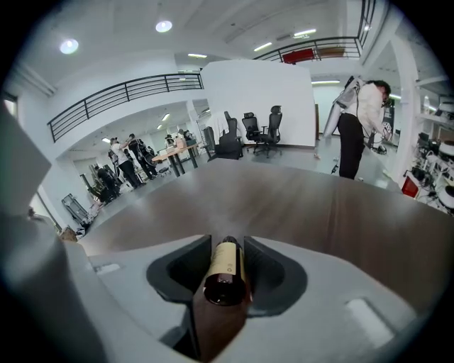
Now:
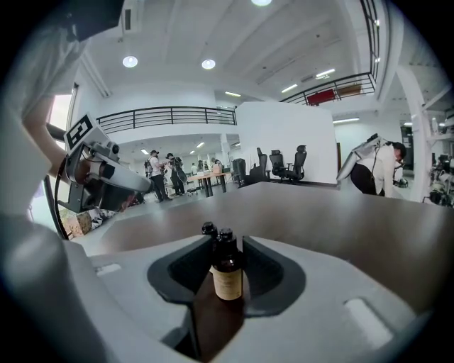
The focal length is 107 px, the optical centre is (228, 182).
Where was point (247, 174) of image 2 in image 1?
[217, 144]
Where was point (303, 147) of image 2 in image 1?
[278, 107]
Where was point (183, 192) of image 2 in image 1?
[155, 174]
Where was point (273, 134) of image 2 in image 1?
[245, 95]
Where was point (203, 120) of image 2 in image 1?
[164, 88]
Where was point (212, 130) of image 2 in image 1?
[176, 98]
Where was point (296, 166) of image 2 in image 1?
[271, 129]
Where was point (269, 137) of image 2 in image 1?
[240, 100]
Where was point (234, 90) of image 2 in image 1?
[198, 51]
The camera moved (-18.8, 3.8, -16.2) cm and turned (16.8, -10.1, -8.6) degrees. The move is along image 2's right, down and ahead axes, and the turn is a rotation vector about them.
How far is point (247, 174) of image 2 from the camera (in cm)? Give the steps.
In image 1: (217, 144)
Lens distortion: small
Without the rotation = (217, 144) rotated by (-16.8, 10.1, 8.6) degrees = (239, 177)
Parallax in x = 239 - 247 = -8 px, too small to triangulate
Depth by eye ≈ 216.4 cm
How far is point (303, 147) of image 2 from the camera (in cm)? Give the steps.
In image 1: (278, 107)
Lens distortion: too large to triangulate
Depth by eye ≈ 210.7 cm
